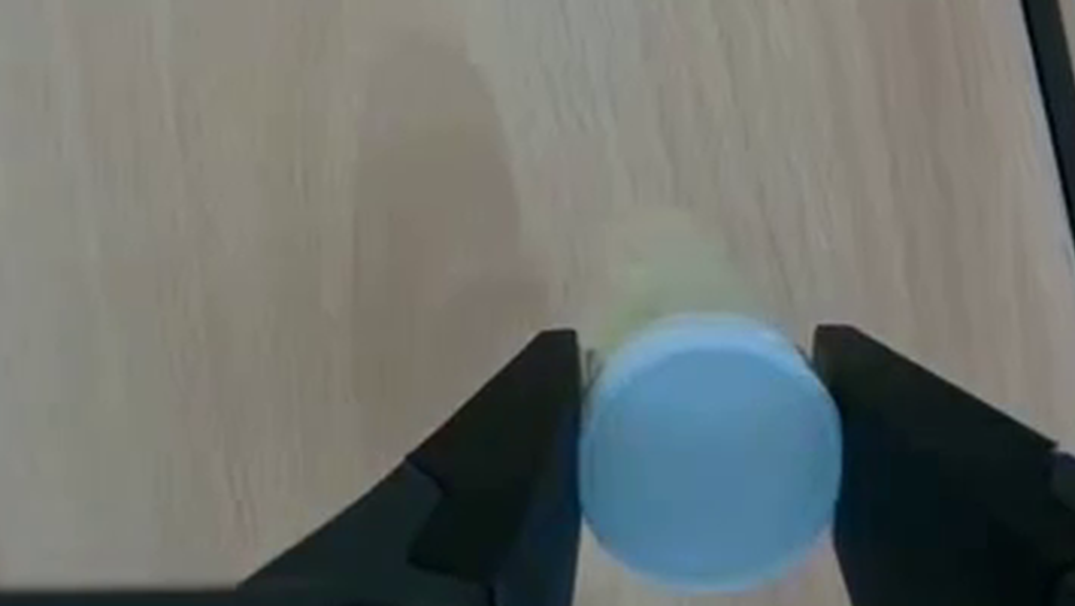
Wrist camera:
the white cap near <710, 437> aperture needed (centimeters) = 2.4
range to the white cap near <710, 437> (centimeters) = 8.8
